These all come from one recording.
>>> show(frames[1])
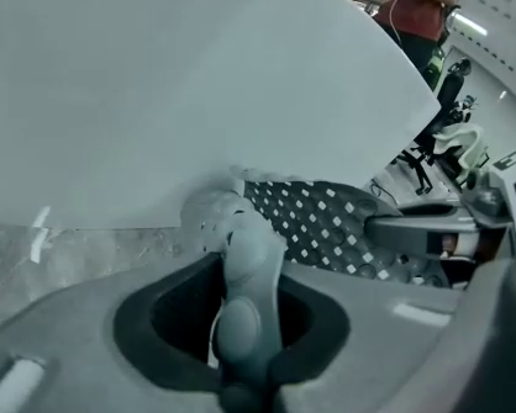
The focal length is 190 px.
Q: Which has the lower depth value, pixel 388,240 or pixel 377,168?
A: Pixel 388,240.
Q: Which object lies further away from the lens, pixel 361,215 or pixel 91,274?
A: Pixel 91,274.
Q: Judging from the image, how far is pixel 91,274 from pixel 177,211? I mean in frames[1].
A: 0.255 m.
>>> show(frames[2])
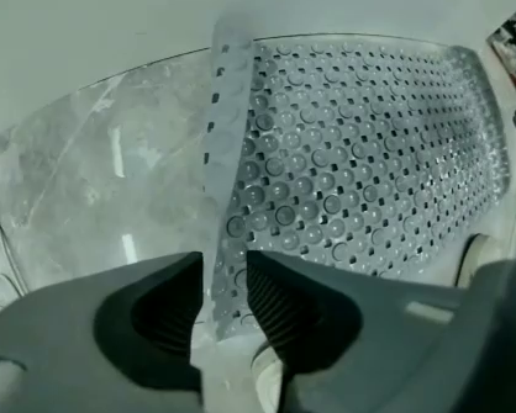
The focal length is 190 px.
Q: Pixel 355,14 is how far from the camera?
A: 0.182 m.
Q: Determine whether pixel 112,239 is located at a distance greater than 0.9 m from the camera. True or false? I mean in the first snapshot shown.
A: False.
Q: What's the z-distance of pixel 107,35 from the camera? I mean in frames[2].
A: 0.113 m.
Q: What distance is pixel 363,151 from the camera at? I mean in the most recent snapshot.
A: 0.213 m.
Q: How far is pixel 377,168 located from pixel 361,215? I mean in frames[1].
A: 0.549 m.
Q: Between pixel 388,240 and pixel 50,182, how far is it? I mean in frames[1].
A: 0.477 m.
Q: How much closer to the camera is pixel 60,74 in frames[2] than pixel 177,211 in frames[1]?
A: 0.289 m.
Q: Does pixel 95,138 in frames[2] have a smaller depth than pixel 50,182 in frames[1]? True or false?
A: True.
